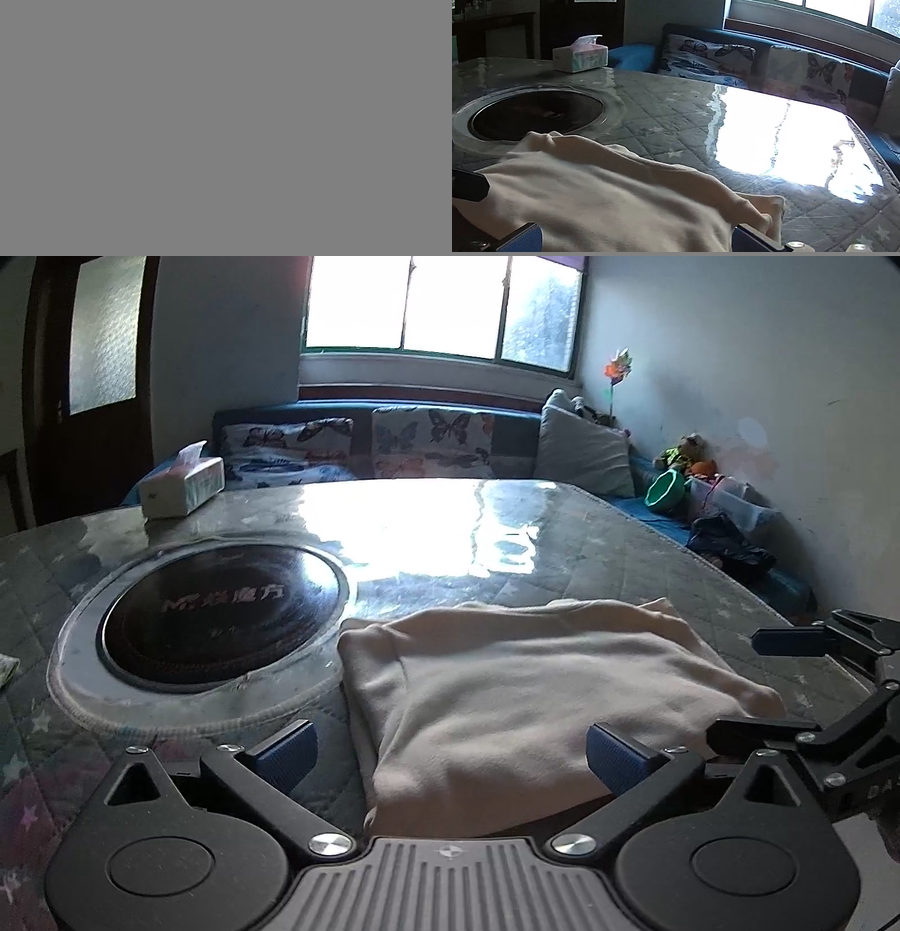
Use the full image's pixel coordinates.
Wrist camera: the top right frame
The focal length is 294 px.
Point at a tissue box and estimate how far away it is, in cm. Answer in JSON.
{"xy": [580, 59], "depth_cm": 67.6}
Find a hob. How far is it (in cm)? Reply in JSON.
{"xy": [538, 115], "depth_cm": 45.8}
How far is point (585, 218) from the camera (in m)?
0.215
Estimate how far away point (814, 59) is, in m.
1.547
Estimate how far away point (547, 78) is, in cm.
64.3
